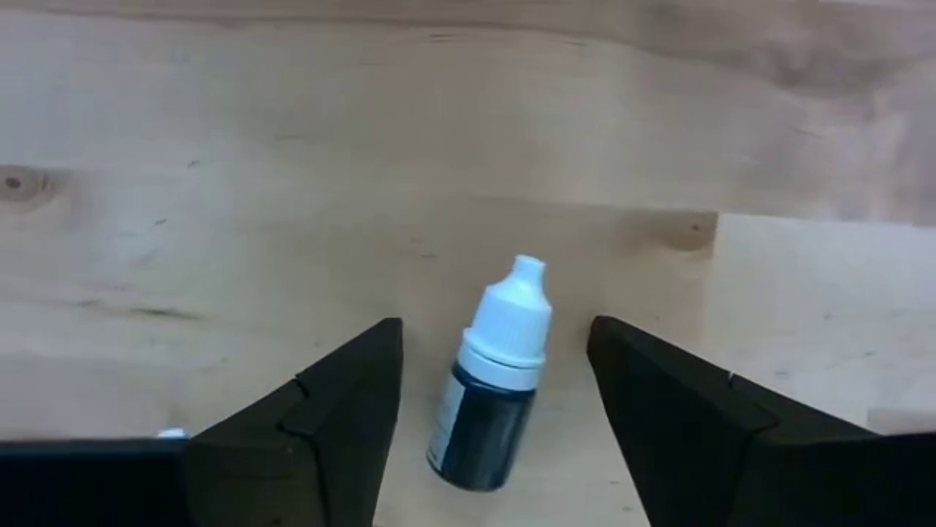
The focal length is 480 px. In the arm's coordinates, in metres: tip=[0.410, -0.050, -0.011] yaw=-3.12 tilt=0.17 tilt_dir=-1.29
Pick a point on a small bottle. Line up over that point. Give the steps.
Small bottle: pixel (483, 416)
Where the gripper would land: (511, 341)
Offset right in the picture ≈ -0.006 m
Offset up in the picture ≈ -0.010 m
Picture right, in the arm's axes = (cos(yaw), sin(yaw)) = (cos(-3.12), sin(-3.12)) = (-1.000, -0.022)
Picture up, in the arm's axes = (-sin(yaw), cos(yaw)) = (0.022, -1.000)
Move = offset right × picture right + offset up × picture up = -0.006 × (-1.000, -0.022) + (-0.010) × (0.022, -1.000) = (0.006, 0.010) m
Target = tip + move = (0.410, -0.050) + (0.006, 0.010) = (0.416, -0.040) m
Distance to move = √(0.006² + 0.010²) = 0.012 m
Lined up already (within 0.02 m)? 0.012 < 0.02, so yes
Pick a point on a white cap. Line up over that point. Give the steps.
White cap: pixel (505, 335)
Where the gripper would land: (511, 341)
Offset right in the picture ≈ -0.002 m
Offset up in the picture ≈ 0.007 m
Picture right, in the arm's axes = (cos(yaw), sin(yaw)) = (cos(-3.12), sin(-3.12)) = (-1.000, -0.022)
Picture up, in the arm's axes = (-sin(yaw), cos(yaw)) = (0.022, -1.000)
Move = offset right × picture right + offset up × picture up = -0.002 × (-1.000, -0.022) + 0.007 × (0.022, -1.000) = (0.002, -0.007) m
Target = tip + move = (0.410, -0.050) + (0.002, -0.007) = (0.412, -0.057) m
Distance to move = √(0.002² + (-0.007)²) = 0.007 m
Lined up already (within 0.02 m)? 0.007 < 0.02, so yes
